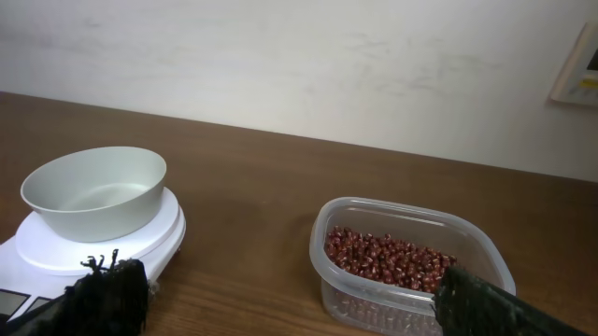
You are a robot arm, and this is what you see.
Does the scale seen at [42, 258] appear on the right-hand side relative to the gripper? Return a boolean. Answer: false
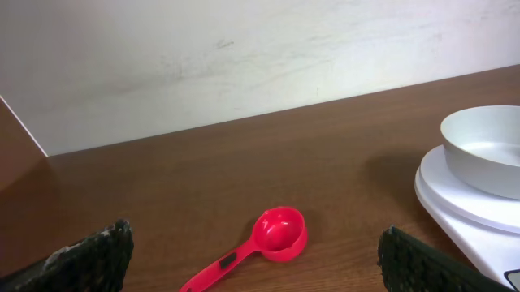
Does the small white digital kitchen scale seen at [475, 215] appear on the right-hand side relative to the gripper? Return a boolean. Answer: true
